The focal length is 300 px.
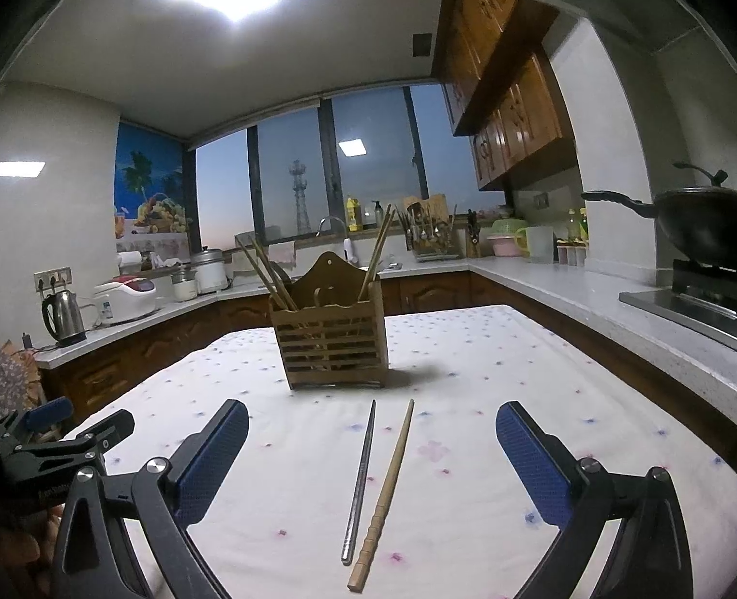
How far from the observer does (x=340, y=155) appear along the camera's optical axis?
2.10 metres

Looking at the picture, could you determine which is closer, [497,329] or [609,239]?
[497,329]

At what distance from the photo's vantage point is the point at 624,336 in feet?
0.95

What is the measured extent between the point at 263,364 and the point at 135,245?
188.5cm

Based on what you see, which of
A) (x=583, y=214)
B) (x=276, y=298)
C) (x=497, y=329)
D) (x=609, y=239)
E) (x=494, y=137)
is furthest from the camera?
(x=494, y=137)

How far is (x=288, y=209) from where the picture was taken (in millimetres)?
2194

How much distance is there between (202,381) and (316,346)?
246 mm

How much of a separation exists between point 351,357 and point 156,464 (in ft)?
1.08

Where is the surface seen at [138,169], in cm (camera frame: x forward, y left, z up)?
(158.1, 171.7, 100.4)

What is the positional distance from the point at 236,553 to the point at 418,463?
165 millimetres

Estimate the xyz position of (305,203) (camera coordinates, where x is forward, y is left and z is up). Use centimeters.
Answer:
(217.2, 48.0, 73.6)

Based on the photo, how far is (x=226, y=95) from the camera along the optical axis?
5.469 ft

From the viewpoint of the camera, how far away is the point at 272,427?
30.3 centimetres

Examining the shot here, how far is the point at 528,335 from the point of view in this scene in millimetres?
466

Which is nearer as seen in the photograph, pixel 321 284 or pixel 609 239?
pixel 321 284

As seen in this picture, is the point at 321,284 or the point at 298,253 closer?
the point at 321,284

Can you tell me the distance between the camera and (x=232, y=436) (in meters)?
0.09

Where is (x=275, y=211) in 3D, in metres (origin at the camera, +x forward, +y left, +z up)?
(2.209, 0.730, 0.697)

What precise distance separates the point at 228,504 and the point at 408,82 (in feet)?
8.35

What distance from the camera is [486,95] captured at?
45.64 inches

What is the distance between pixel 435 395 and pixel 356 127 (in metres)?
2.25

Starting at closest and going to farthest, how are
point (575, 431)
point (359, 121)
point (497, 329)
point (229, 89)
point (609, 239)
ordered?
point (575, 431) < point (497, 329) < point (609, 239) < point (229, 89) < point (359, 121)

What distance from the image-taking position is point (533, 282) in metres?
0.68
